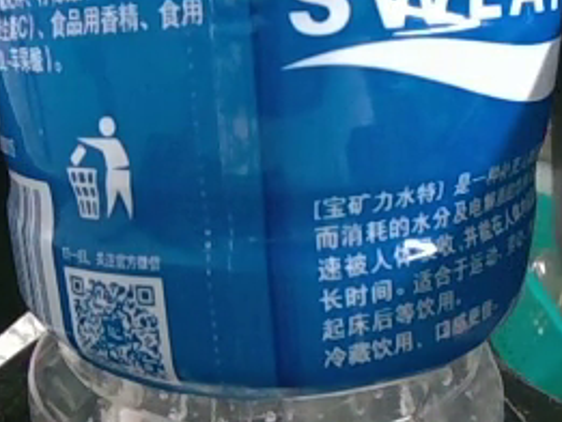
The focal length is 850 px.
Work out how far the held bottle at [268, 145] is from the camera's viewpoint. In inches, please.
That's 3 inches.
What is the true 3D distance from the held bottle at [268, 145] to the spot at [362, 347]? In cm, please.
I'd say 2 centimetres.
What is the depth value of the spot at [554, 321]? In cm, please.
81 centimetres.
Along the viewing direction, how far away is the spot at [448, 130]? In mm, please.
Looks like 76 millimetres.
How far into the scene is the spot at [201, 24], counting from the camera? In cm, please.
Depth: 7 centimetres.
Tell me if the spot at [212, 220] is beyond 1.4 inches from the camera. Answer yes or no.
yes
